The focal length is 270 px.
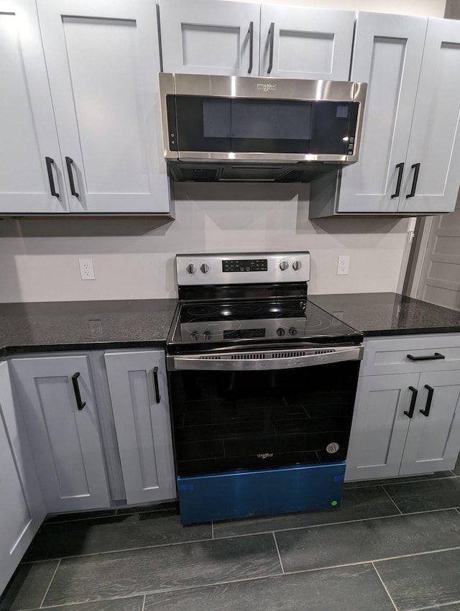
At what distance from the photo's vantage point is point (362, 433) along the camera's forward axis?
4.34 ft

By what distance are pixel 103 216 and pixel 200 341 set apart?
2.60ft

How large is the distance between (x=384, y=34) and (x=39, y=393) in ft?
6.74

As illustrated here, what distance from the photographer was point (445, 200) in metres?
1.36

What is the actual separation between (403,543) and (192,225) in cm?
187

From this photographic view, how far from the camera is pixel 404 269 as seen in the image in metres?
2.18

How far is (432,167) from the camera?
4.33ft

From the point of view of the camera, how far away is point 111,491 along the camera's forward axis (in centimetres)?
127

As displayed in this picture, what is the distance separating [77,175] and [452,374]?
1.95 metres

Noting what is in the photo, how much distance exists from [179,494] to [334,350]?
0.93 meters

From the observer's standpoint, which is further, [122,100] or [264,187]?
[264,187]

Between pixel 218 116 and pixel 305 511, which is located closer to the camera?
pixel 218 116

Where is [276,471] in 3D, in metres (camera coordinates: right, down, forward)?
(0.21, 0.75, 1.23)

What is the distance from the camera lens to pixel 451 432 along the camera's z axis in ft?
4.55

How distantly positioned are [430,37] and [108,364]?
193 cm

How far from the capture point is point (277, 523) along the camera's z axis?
4.28ft

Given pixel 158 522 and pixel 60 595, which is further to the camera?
pixel 158 522

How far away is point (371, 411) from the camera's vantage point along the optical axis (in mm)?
1295

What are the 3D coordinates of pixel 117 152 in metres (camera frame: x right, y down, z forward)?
(-0.49, -0.66, 1.17)

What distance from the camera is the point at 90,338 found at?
1.08 m

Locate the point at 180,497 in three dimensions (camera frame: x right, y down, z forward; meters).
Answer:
(-0.22, 0.86, 1.21)
